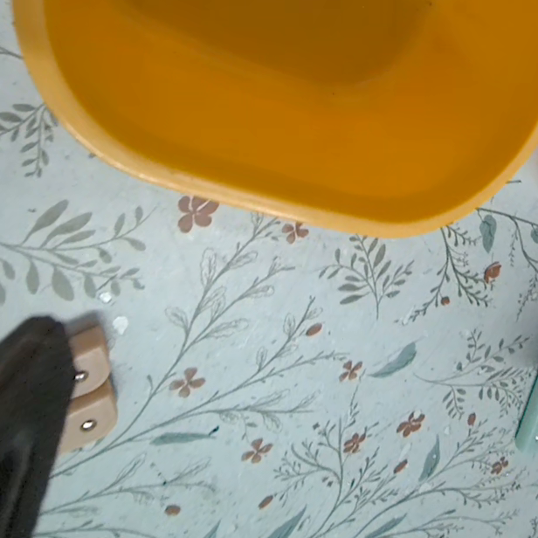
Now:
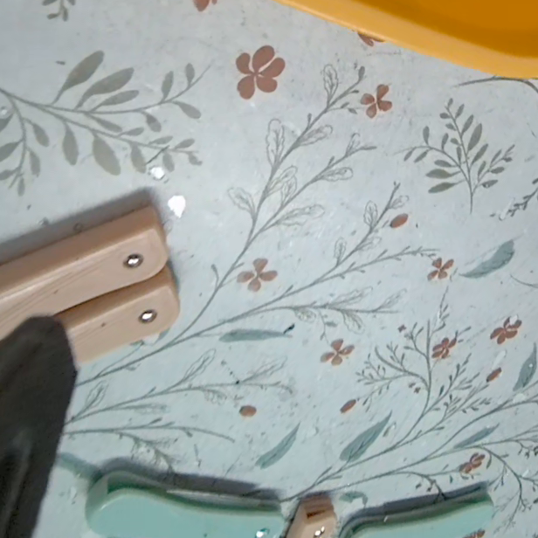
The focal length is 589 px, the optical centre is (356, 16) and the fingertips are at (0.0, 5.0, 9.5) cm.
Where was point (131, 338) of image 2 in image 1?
[72, 445]
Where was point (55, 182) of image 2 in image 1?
[17, 309]
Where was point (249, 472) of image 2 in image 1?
out of view
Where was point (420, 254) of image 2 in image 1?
[332, 358]
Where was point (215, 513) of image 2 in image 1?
out of view
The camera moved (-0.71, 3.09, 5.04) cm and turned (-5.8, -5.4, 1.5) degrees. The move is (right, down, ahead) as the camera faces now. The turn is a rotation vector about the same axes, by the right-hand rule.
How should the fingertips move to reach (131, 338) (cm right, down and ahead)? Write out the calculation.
In image 1: (72, 445)
Lens distortion: small, but non-square pixels can throw off triangulation
Depth by eye ~ 19.7 cm
Right of the camera ~ -7.5 cm
Down from the camera ~ 10.1 cm
Offset = (right, down, depth) - fingertips = (-7.5, 10.1, 19.7) - (0.0, 5.0, 9.5) = (-7.5, 5.1, 10.2) cm
Between the fingers? no
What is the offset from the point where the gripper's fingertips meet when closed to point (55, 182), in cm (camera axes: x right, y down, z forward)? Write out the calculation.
In image 1: (17, 309)
Lens distortion: small, but non-square pixels can throw off triangulation
Depth by eye ~ 17.5 cm
Right of the camera ~ -8.9 cm
Down from the camera ~ 4.6 cm
Offset = (right, down, depth) - fingertips = (-8.9, 4.6, 17.5) - (0.0, 5.0, 9.5) = (-8.9, -0.4, 8.0) cm
Between the fingers? no
